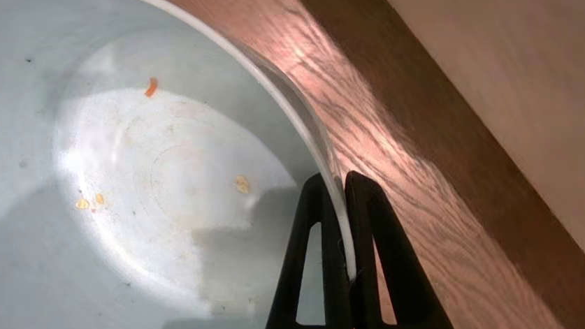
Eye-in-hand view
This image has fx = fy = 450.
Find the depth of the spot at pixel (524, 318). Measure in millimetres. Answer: around 584 mm
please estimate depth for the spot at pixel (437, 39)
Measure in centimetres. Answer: around 42.2 cm
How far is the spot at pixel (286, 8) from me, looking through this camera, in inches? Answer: around 22.9 in
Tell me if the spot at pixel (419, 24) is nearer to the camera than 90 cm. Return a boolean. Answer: true
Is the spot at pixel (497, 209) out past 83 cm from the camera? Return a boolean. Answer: false
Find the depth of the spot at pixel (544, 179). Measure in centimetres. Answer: around 42.3 cm
